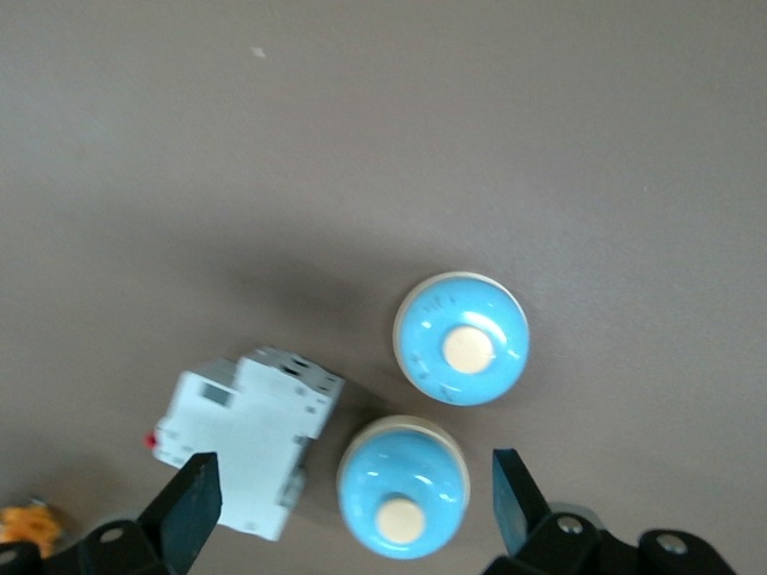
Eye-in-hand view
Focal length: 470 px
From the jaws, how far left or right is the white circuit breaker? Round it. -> 5 centimeters to the left
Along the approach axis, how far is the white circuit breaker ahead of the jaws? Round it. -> about 4 centimeters
